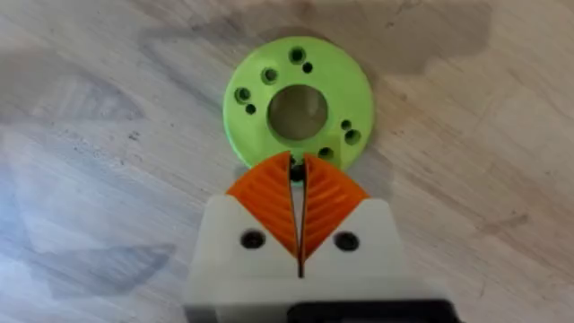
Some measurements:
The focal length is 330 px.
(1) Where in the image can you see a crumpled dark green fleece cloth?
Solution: no crumpled dark green fleece cloth in this image
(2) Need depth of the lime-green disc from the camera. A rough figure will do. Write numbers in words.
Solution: twenty centimetres
